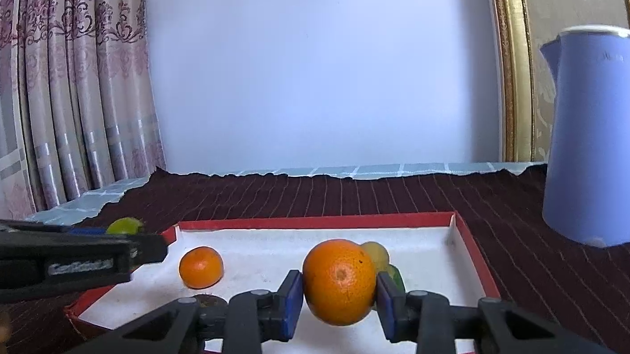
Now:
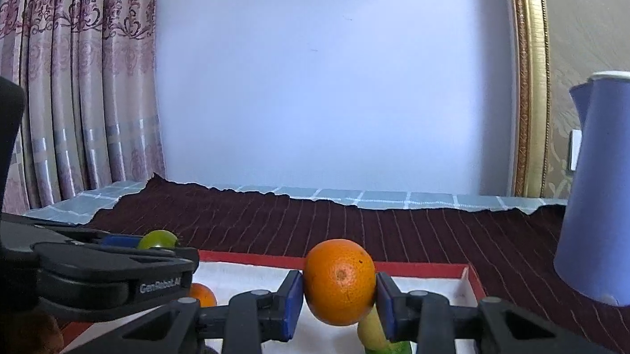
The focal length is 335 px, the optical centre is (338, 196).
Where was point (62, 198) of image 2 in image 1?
[67, 199]
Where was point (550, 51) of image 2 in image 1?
[529, 21]
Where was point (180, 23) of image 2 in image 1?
[171, 23]
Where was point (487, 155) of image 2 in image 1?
[477, 126]
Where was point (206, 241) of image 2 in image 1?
[212, 217]
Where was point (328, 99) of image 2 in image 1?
[320, 83]
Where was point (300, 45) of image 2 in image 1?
[289, 34]
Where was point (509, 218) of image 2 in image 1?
[499, 179]
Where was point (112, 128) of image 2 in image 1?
[111, 130]
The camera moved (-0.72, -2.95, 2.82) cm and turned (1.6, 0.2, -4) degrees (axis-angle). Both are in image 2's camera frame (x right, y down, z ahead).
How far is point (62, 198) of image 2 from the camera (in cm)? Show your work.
Match in image 1: (67, 199)
Lens distortion: too large to triangulate
Depth ≈ 76.9 cm
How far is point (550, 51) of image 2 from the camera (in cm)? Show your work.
Match in image 1: (529, 21)
Lens distortion: too large to triangulate
Depth ≈ 56.4 cm
